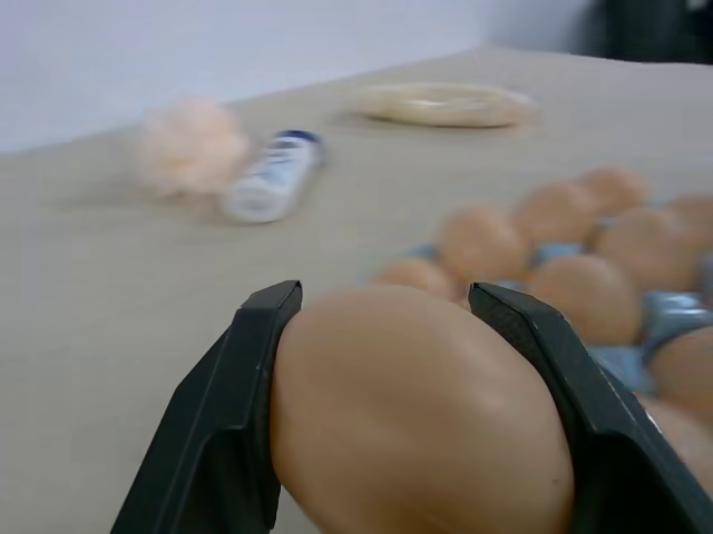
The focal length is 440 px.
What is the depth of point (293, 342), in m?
0.070
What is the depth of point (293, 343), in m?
0.069
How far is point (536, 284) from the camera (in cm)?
17.1
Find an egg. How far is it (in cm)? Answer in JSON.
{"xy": [414, 423], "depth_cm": 5.8}
